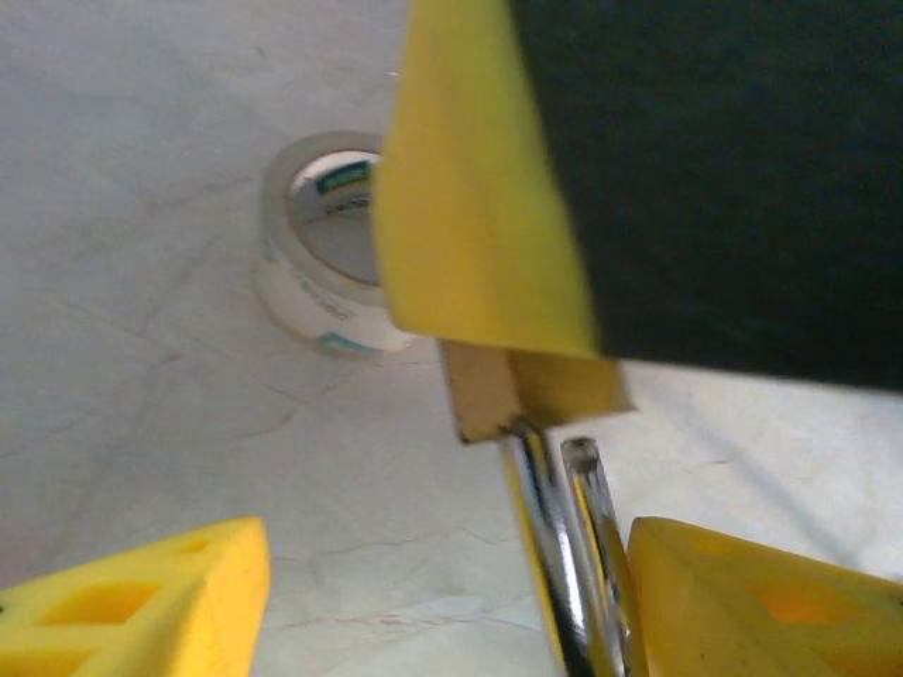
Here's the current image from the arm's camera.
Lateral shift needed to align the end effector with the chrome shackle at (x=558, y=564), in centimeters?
right 1.6 cm

